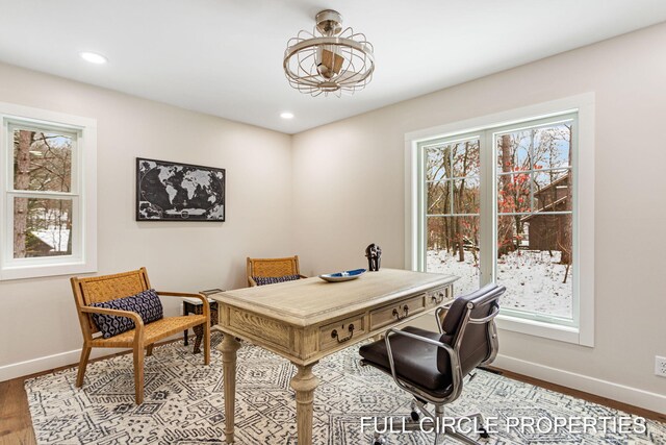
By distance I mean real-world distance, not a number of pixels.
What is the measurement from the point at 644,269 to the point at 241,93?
350 centimetres

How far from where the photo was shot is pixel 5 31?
7.18ft

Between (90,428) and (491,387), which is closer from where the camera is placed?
(90,428)

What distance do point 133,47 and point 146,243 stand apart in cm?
184

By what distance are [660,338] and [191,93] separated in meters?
4.17

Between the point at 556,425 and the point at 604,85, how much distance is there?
2.30 metres

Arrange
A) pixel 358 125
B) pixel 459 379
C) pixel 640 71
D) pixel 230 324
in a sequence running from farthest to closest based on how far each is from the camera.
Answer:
pixel 358 125, pixel 640 71, pixel 230 324, pixel 459 379

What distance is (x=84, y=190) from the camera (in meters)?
2.99

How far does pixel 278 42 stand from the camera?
2322mm

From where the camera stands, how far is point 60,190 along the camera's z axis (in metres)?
2.99

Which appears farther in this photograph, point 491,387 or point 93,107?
point 93,107

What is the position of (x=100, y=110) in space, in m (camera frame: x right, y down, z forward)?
(-2.17, -1.04, 3.08)

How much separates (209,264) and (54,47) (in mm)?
2336

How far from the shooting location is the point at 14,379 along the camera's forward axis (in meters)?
2.64

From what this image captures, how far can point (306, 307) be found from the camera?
161cm

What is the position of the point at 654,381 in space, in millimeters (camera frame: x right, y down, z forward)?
(2108, 1046, 2164)

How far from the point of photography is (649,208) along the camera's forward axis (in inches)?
85.6

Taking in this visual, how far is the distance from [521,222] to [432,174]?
3.14 feet

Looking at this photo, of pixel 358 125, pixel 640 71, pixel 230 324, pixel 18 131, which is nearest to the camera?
pixel 230 324

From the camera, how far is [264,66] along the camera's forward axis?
105 inches

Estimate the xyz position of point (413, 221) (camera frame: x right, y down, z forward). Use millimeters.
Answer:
(829, -11, 3387)

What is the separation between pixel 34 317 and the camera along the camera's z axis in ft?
9.09

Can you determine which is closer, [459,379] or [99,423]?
[459,379]
